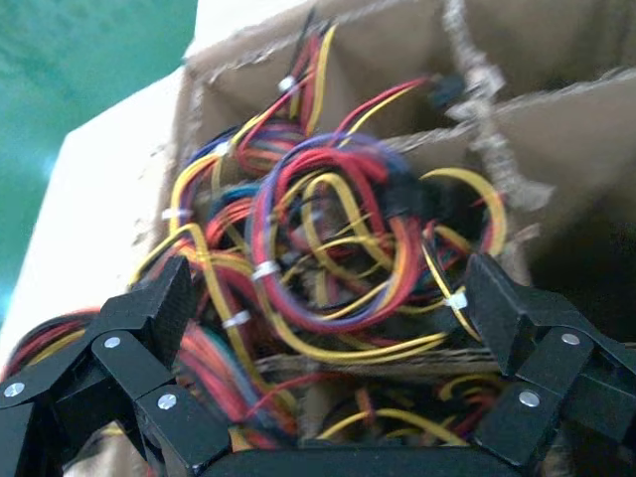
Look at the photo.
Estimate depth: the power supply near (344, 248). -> 19.0 centimetres
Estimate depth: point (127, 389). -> 8.8 centimetres
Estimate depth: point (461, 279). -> 17.6 centimetres
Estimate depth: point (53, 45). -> 229.6 centimetres
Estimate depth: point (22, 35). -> 245.3 centimetres
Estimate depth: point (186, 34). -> 192.4 centimetres
